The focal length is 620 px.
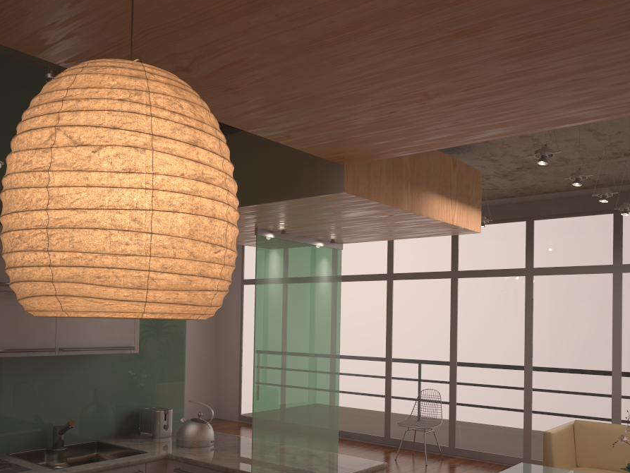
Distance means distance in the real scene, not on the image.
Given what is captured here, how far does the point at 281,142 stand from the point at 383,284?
5668 millimetres

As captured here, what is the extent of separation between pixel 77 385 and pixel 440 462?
5.07m

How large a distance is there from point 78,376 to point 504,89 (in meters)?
3.27

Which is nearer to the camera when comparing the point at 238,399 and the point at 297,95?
the point at 297,95

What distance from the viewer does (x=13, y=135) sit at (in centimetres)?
407

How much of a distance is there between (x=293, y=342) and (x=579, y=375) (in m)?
3.58

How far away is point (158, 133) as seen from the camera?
1014 millimetres

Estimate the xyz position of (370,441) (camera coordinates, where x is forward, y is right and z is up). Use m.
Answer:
(8.87, 0.81, -3.00)

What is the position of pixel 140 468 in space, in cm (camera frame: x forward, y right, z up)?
(373, -109, -143)

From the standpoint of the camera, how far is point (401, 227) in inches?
220

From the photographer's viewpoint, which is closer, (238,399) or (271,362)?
(271,362)

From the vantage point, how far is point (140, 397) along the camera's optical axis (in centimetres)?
460

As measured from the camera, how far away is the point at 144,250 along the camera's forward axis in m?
0.97

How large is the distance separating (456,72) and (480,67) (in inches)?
3.9

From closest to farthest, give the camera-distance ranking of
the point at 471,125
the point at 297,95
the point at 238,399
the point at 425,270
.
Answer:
the point at 297,95 < the point at 471,125 < the point at 425,270 < the point at 238,399

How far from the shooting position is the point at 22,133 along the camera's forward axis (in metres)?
1.03

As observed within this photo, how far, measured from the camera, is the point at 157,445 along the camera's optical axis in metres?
4.13

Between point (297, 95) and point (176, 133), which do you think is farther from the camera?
point (297, 95)

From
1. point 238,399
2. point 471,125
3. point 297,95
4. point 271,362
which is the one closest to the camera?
point 297,95

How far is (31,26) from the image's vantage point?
2.33 metres

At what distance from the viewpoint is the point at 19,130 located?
42.0 inches

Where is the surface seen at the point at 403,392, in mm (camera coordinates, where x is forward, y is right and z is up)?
(8625, 1260, -2207)

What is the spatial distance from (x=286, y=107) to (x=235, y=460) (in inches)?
83.3
